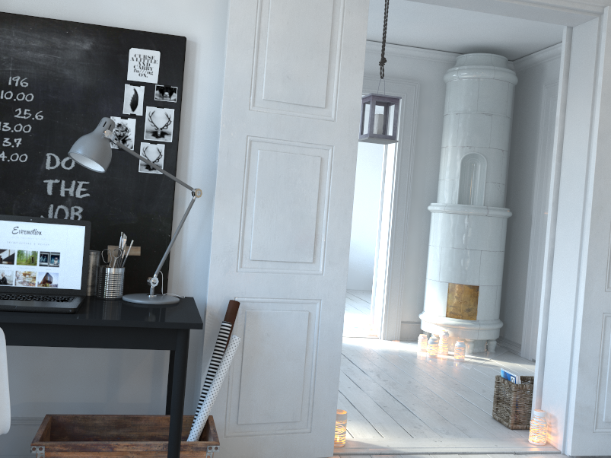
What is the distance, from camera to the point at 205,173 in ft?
10.2

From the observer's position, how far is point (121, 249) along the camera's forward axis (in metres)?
2.80

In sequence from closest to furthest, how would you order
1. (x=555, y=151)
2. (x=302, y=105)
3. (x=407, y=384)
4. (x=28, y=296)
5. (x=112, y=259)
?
(x=28, y=296)
(x=112, y=259)
(x=302, y=105)
(x=555, y=151)
(x=407, y=384)

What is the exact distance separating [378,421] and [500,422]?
0.76 m

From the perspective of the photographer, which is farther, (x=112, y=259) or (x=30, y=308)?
(x=112, y=259)

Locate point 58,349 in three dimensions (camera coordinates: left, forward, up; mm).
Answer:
(1087, 3001, -532)

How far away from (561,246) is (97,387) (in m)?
2.51

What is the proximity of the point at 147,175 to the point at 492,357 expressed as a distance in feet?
13.4

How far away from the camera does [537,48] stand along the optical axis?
606 cm

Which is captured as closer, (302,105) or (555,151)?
(302,105)

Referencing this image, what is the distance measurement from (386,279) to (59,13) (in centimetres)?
425

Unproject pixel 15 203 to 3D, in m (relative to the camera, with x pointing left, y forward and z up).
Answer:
(1.23, 2.88, 0.11)

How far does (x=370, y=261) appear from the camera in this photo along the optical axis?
10.6 metres

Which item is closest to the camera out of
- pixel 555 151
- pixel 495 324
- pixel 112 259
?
pixel 112 259

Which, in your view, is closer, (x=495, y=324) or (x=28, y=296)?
(x=28, y=296)

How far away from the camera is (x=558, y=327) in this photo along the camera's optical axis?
3674 mm

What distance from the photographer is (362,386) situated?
15.3 feet

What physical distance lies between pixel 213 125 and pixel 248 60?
347 millimetres

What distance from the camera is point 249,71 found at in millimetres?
2969

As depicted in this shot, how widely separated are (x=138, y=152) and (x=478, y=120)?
3893mm

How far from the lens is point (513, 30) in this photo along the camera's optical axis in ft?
18.2

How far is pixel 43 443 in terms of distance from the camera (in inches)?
94.9

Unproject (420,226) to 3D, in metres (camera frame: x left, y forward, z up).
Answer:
(-1.12, 6.57, 0.03)
